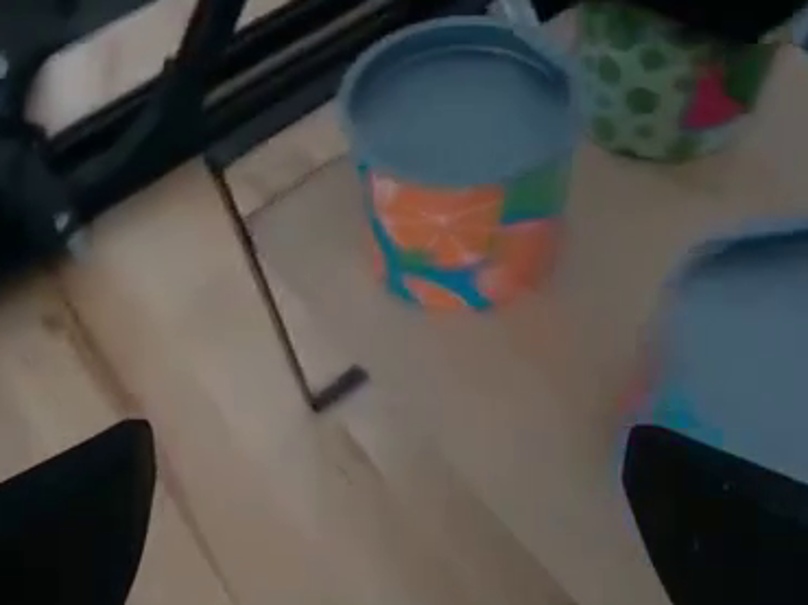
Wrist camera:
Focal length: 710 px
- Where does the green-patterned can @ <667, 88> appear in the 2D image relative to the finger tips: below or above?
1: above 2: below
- 1
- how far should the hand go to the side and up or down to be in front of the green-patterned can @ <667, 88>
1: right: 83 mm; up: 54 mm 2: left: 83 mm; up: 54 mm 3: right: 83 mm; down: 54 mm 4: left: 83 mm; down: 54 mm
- 1
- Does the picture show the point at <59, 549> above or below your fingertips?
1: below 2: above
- 1
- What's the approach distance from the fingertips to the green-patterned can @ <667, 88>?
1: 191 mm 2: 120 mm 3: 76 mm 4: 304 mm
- 2
